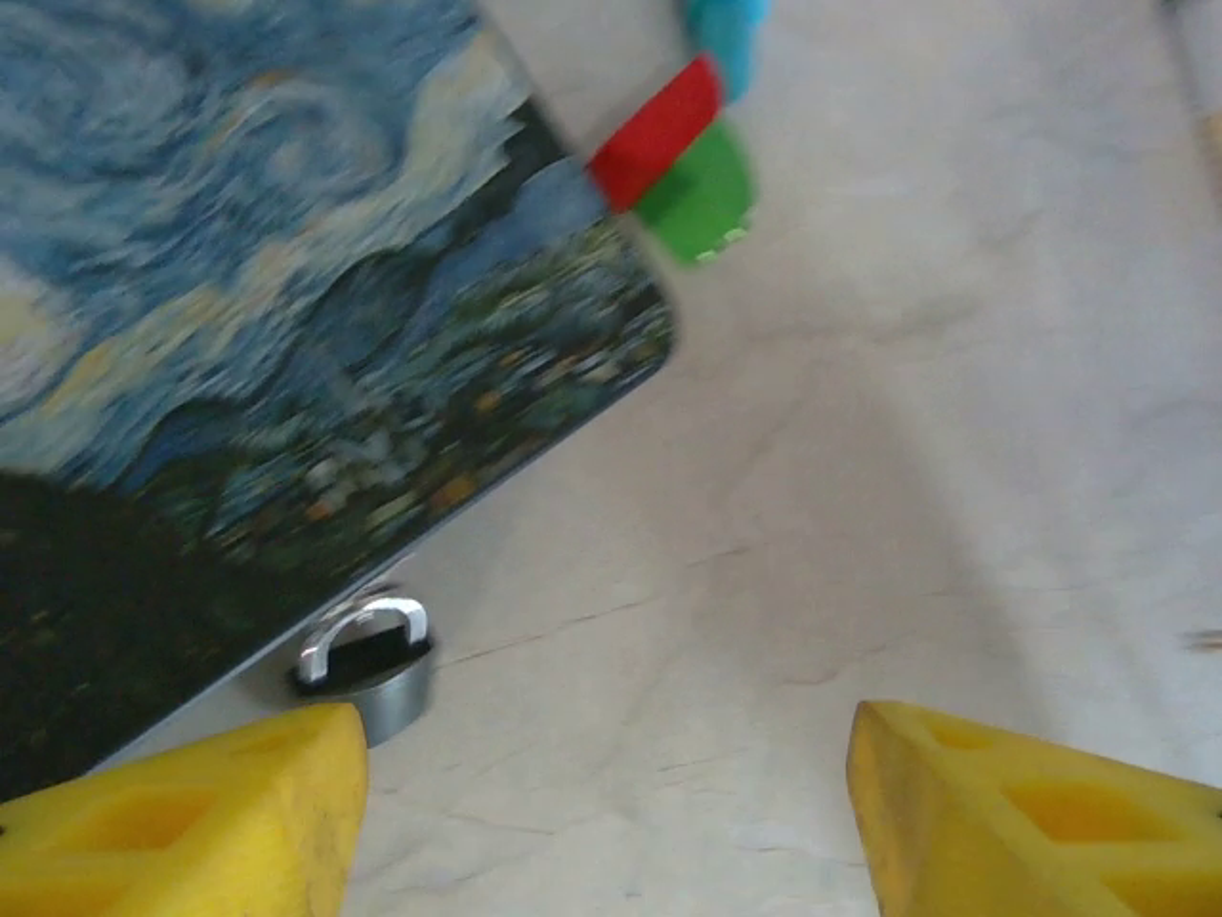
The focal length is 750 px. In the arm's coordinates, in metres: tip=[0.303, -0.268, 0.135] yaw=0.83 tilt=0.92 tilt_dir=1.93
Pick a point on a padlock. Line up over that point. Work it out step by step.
Padlock: at (379, 673)
Spot straight below the gripper: (390, 736)
Error right in the picture ≈ -0.006 m
Error up in the picture ≈ 0.013 m
Picture right, in the arm's axes = (cos(yaw), sin(yaw)) = (cos(0.83), sin(0.83)) = (0.675, 0.738)
Picture up, in the arm's axes = (-sin(yaw), cos(yaw)) = (-0.738, 0.675)
Move = error right × picture right + error up × picture up = -0.006 × (0.675, 0.738) + 0.013 × (-0.738, 0.675) = (-0.014, 0.004) m
New position = tip + move = (0.303, -0.268) + (-0.014, 0.004) = (0.289, -0.264) m
Distance to move = √((-0.014)² + 0.004²) = 0.015 m
Lined up already (within 0.02 m)? 0.015 < 0.02, so yes
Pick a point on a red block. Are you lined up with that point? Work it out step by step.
Red block: at (642, 151)
Spot straight below the gripper: (390, 736)
Error right in the picture ≈ 0.056 m
Error up in the picture ≈ 0.169 m
Picture right, in the arm's axes = (cos(yaw), sin(yaw)) = (cos(0.83), sin(0.83)) = (0.675, 0.738)
Picture up, in the arm's axes = (-sin(yaw), cos(yaw)) = (-0.738, 0.675)
Move = error right × picture right + error up × picture up = 0.056 × (0.675, 0.738) + 0.169 × (-0.738, 0.675) = (-0.087, 0.155) m
New position = tip + move = (0.303, -0.268) + (-0.087, 0.155) = (0.216, -0.113) m
Distance to move = √((-0.087)² + 0.155²) = 0.178 m
Lined up (within 0.02 m)? 0.178 ≥ 0.02, so no
